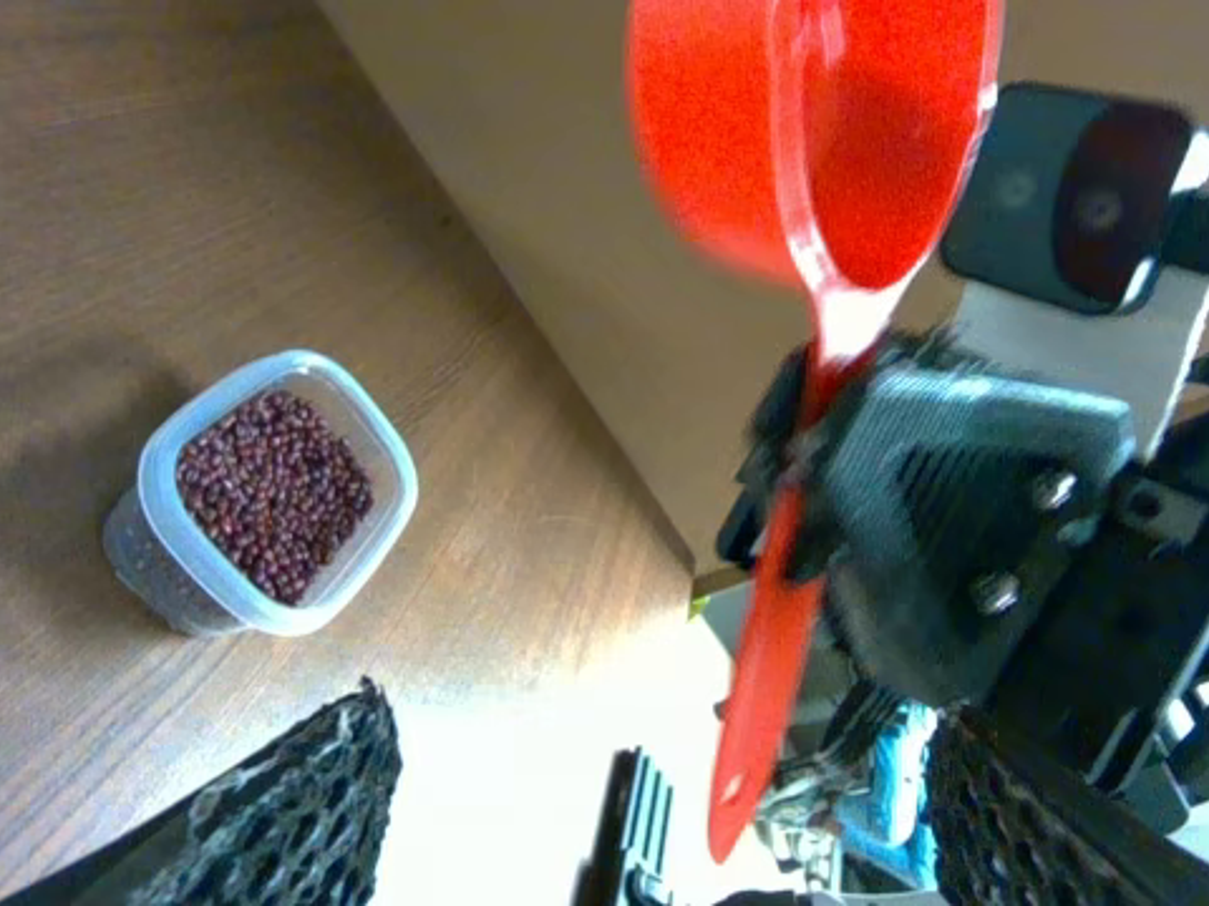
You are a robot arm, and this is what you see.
For the container at (175, 567), the width is 158mm.
The camera is separated from the container at (175, 567) by 361mm.
